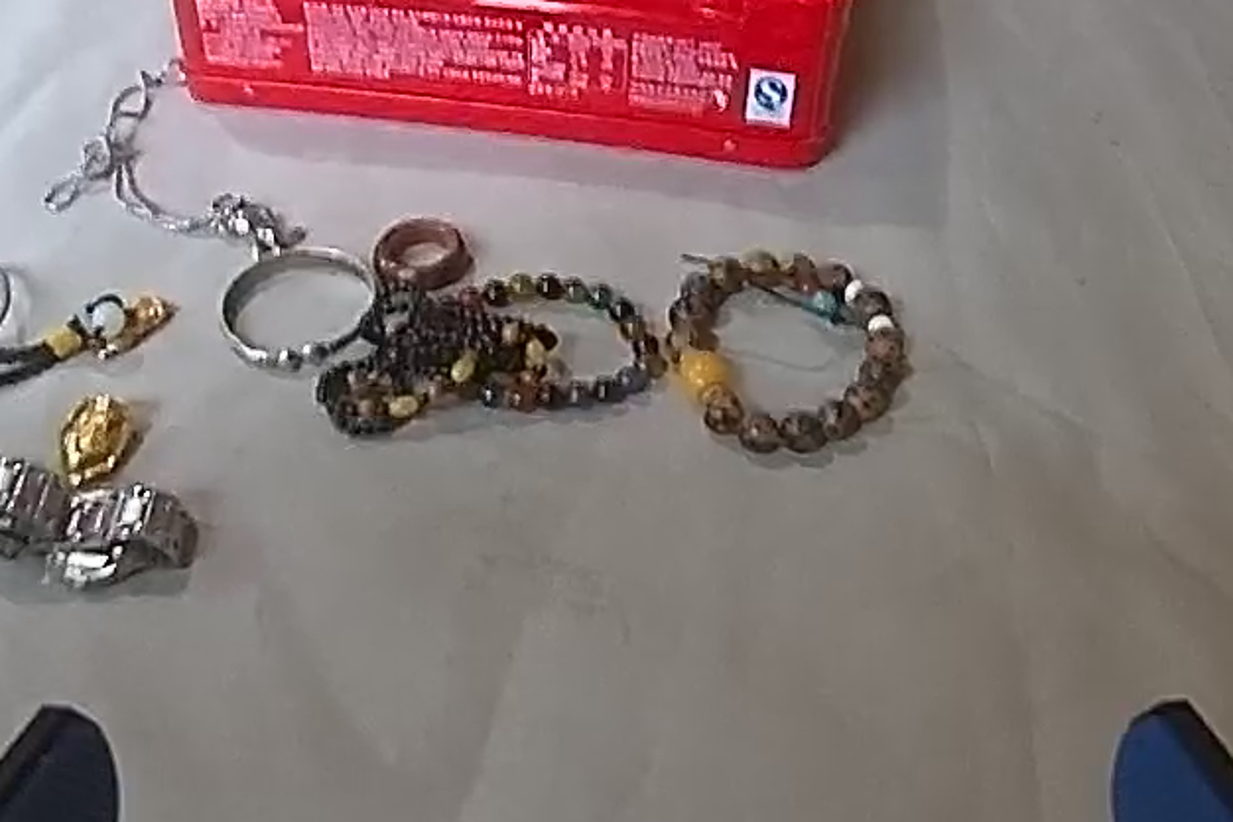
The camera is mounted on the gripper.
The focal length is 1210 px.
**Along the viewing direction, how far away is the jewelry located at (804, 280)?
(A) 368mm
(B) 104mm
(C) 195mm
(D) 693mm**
A

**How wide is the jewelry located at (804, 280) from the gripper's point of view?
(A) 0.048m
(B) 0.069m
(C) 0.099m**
B

